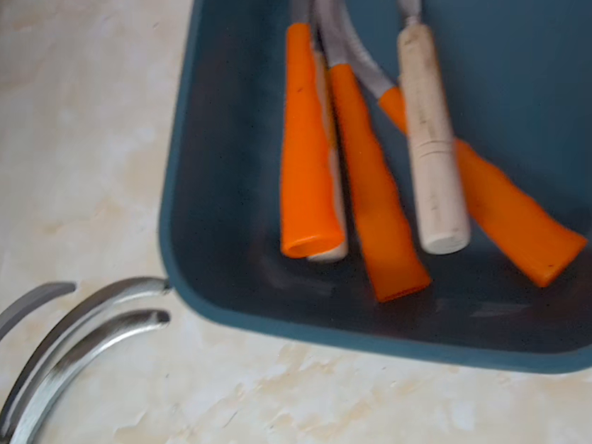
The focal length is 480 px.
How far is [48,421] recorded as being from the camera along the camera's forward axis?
15.31 inches

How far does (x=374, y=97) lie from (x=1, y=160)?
12.97 inches

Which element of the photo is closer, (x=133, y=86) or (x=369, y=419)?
(x=369, y=419)

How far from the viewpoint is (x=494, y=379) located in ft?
0.814

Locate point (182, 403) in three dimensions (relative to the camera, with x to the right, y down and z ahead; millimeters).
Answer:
(-72, 114, 339)

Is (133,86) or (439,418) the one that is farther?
(133,86)

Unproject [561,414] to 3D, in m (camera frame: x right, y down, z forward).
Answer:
(0.142, 0.097, 0.228)

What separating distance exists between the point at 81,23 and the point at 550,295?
425 millimetres

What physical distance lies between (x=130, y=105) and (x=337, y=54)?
17.9 cm

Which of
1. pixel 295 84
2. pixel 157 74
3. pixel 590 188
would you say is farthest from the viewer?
pixel 157 74

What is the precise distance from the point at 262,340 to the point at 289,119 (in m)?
0.133

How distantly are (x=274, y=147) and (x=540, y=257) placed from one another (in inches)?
7.36

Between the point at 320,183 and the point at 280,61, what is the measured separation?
0.385ft

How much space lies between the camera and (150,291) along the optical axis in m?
0.368

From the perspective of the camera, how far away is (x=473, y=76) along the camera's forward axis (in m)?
0.283

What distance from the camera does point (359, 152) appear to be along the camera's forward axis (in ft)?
0.964

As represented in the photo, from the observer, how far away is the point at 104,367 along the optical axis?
376mm

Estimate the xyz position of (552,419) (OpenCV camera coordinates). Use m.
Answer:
(0.138, 0.100, 0.230)

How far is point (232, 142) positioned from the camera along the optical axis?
31.6cm

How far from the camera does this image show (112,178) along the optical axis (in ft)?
1.338

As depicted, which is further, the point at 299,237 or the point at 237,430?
the point at 237,430

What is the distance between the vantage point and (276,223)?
324 millimetres

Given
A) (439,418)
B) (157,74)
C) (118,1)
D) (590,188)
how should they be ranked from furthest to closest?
(118,1) > (157,74) > (439,418) > (590,188)
